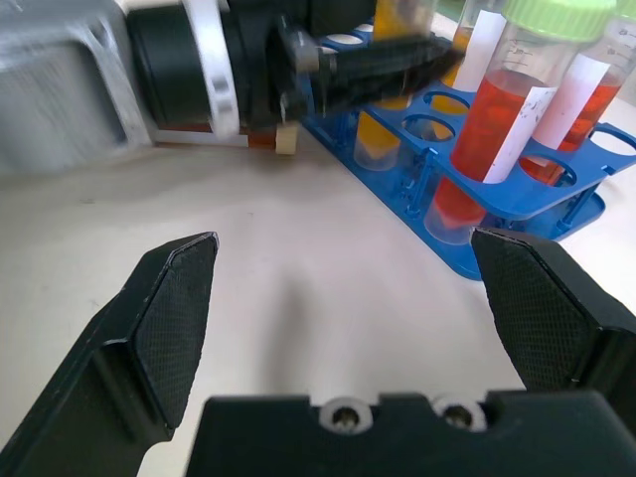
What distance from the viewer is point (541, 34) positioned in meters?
0.132

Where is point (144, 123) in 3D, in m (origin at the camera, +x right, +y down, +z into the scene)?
(-0.065, -0.044, 0.150)

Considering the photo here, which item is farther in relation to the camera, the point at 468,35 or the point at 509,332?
the point at 468,35

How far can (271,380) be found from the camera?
0.143 metres

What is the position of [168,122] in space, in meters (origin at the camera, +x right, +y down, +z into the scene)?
(-0.058, -0.046, 0.156)

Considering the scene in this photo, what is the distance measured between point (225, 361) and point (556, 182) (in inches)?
7.18

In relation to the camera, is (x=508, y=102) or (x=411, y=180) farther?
(x=411, y=180)

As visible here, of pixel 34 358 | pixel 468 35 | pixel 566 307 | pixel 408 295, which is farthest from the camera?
pixel 468 35

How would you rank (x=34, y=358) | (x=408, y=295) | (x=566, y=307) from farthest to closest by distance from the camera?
1. (x=408, y=295)
2. (x=34, y=358)
3. (x=566, y=307)

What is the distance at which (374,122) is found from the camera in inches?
8.64

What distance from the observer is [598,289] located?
6.8cm

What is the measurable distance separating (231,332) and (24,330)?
7.6cm

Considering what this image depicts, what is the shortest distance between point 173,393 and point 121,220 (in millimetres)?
141

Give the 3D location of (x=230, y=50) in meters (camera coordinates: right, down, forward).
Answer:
(-0.031, -0.069, 0.143)

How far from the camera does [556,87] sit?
0.145m

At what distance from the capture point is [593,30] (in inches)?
4.99

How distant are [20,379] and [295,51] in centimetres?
14.7

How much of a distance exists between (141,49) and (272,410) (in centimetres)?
13.6

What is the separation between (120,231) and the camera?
184 mm

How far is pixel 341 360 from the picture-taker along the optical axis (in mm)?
152

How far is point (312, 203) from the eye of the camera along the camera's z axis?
217 mm

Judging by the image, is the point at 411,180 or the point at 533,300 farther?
the point at 411,180
